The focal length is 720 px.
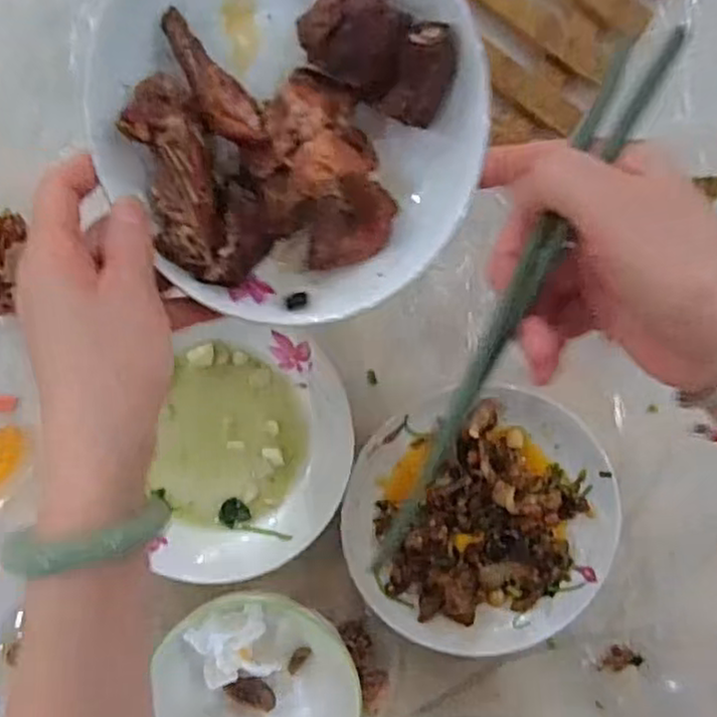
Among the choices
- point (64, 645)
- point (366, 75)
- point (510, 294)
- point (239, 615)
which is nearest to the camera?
point (64, 645)

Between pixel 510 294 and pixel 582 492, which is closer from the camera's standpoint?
pixel 510 294

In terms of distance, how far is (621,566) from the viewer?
464 millimetres

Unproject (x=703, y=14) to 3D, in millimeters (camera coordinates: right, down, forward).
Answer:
(205, -199, 482)

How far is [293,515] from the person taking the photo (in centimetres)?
43.7

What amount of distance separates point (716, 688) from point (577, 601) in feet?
0.39

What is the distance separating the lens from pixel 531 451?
456 mm

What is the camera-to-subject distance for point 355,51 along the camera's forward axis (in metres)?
0.33

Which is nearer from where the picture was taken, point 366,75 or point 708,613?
point 366,75

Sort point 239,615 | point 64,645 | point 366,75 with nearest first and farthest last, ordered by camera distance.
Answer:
point 64,645, point 366,75, point 239,615

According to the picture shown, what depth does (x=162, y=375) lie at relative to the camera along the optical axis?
290 millimetres

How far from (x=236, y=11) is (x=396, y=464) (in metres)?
0.25

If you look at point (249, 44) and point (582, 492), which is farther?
point (582, 492)

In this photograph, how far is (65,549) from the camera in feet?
0.86

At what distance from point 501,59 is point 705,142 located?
13.7cm

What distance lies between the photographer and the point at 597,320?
31.9cm

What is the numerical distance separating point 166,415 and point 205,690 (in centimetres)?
17.5

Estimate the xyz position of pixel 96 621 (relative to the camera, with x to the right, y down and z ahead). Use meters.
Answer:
(-0.102, 0.103, 0.261)

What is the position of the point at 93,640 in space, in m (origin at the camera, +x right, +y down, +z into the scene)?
(-0.103, 0.109, 0.259)

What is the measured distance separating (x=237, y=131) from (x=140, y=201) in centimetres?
5.5

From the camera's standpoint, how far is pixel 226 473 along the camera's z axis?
0.45 metres

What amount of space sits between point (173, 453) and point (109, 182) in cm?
17.9

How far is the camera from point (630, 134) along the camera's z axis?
297 millimetres
